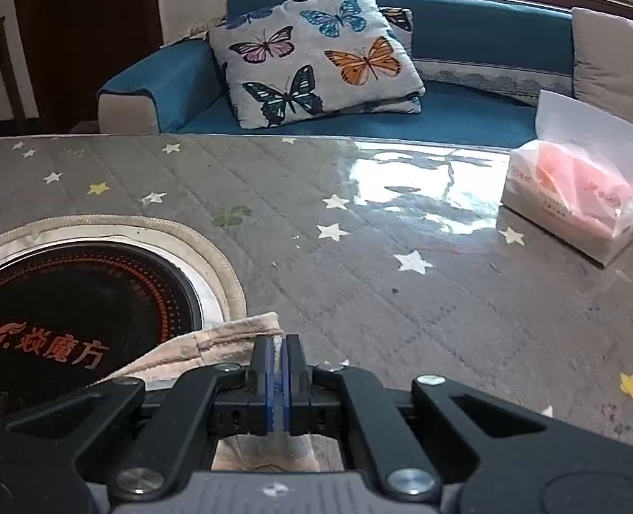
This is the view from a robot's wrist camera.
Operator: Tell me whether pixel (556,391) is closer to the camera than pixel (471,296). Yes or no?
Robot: yes
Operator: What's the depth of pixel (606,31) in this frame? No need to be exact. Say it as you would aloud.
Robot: one thousand three hundred twenty-seven millimetres
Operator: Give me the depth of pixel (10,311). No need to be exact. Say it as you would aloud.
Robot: three hundred two millimetres
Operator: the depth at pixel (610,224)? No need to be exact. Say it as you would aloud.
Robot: three hundred eleven millimetres
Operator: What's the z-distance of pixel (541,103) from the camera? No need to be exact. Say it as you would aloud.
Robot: three hundred fifty-eight millimetres
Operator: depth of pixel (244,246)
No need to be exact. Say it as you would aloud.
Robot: three hundred sixty-three millimetres
